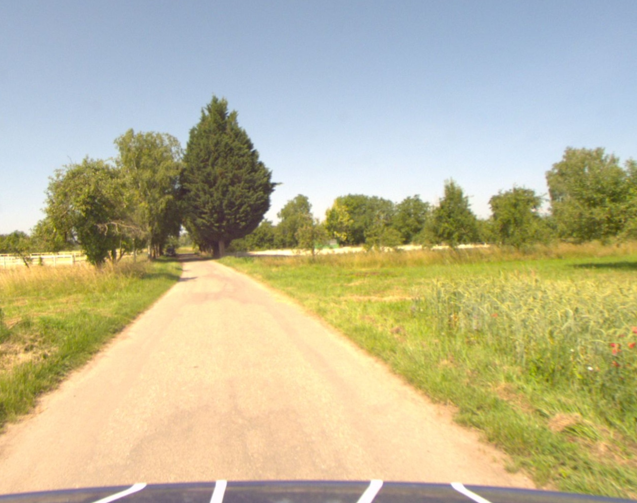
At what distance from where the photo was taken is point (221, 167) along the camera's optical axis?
47.4 meters

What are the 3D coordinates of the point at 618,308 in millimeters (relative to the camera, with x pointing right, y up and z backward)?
(3056, -602, -5702)

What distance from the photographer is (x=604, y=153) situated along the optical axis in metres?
76.2

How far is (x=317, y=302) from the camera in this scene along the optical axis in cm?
1197

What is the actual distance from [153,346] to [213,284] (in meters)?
12.5

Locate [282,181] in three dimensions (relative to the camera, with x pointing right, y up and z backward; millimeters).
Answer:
(-4721, 8170, -53827)

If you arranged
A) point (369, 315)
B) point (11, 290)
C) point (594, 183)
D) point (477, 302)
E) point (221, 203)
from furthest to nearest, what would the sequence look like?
point (221, 203) → point (594, 183) → point (11, 290) → point (369, 315) → point (477, 302)

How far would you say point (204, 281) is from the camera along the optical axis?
21.6 m

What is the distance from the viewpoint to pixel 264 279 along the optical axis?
20.2 metres

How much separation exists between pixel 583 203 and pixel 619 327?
2108cm

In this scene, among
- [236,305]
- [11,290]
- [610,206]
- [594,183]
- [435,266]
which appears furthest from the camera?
[435,266]

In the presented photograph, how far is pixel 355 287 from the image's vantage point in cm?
1652

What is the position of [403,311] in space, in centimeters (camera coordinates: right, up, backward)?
(158, -123, -1000)

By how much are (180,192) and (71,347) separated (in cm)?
5025

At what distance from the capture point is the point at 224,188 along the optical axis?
47550 mm

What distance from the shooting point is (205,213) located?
49.8 m

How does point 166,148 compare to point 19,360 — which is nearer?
point 19,360

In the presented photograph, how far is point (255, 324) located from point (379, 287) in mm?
7567

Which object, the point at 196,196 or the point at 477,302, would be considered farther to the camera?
the point at 196,196

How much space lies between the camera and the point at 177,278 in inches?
900

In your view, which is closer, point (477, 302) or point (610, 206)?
point (477, 302)

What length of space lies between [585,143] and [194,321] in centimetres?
8191

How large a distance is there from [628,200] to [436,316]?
18226 millimetres
